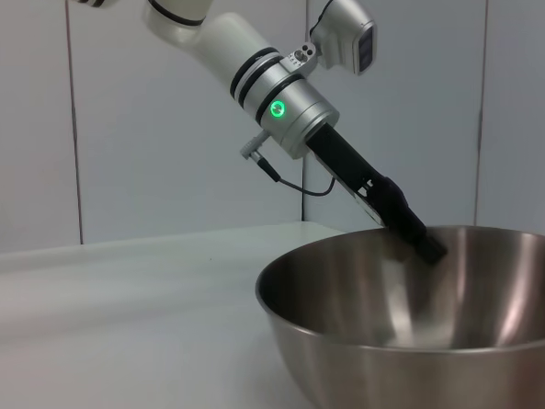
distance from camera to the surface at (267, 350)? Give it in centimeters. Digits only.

47.4

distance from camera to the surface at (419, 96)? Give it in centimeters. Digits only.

78.7

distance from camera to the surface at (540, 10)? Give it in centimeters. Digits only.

61.6

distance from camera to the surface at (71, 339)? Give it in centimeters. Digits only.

49.6

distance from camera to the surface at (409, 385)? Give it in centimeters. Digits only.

26.8

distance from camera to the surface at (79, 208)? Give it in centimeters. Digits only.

86.0

